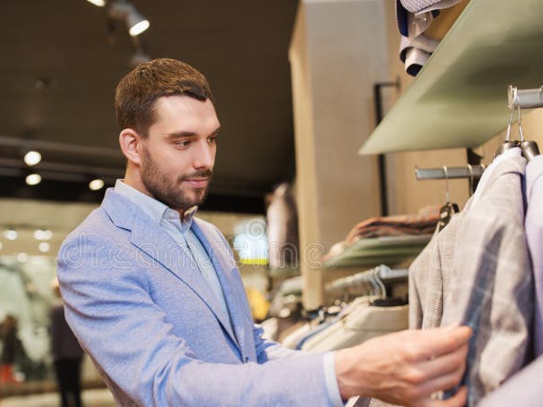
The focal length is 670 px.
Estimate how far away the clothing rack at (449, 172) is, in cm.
168.8
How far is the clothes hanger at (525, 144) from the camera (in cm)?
110.8
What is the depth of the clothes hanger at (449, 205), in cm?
171.4
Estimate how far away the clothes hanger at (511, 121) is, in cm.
116.0
